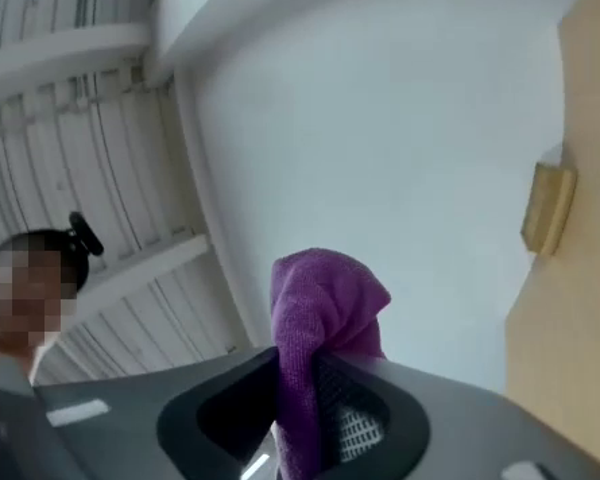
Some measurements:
How far is the point at (142, 333) from me, looking through this camera? A rough figure will do.
1.37 meters
What's the camera depth reading for the point at (286, 376)? A rough figure will do.
0.09 meters
Range to the point at (119, 192)? A rough figure will do.
1.13 meters
Give me the range from the camera to the point at (472, 167). A rough figure will do.
0.46 meters
Estimate depth: the point at (154, 101). A rough figure will do.
1.14 meters
Along the viewing direction, how far away is the point at (204, 165)? A rough figure will do.
1.25 meters
